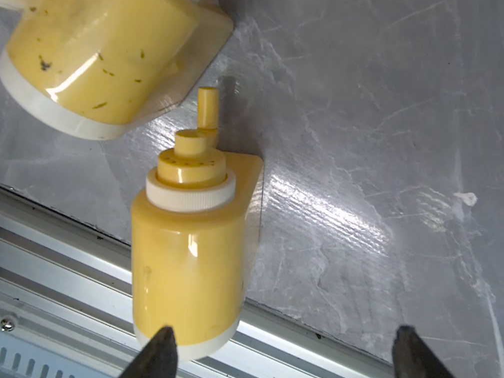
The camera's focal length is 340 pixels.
the yellow bottle-shaped plastic sharpener at 197,207 z-depth ... 4.9 inches
TCP centering move for the yellow bottle-shaped plastic sharpener at 197,207 ... Left by 1.3 inches, then up by 0.6 inches
